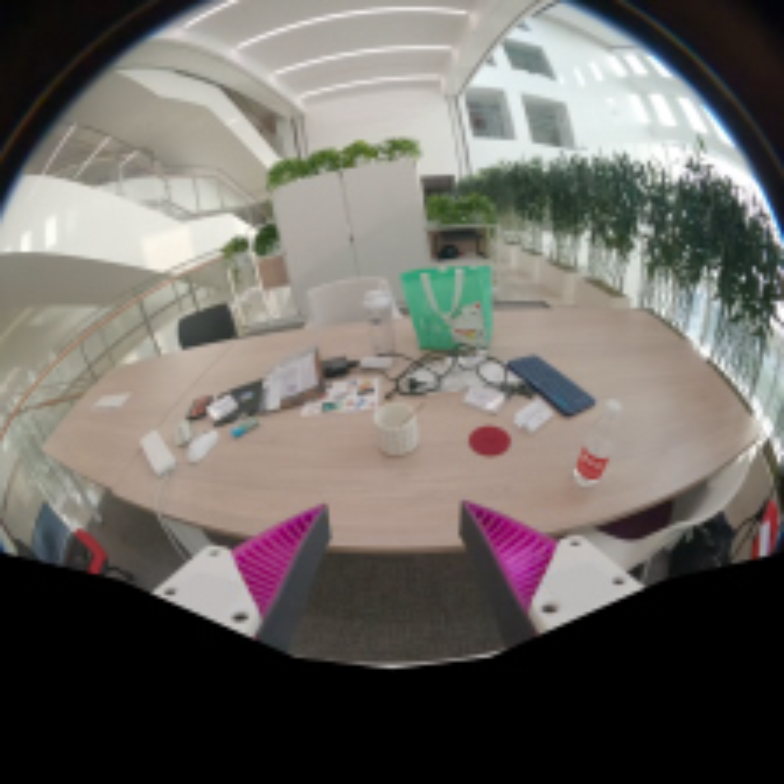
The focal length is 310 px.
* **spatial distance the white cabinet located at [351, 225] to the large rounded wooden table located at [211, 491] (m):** 2.85
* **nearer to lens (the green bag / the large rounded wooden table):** large rounded wooden table
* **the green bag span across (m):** 0.24
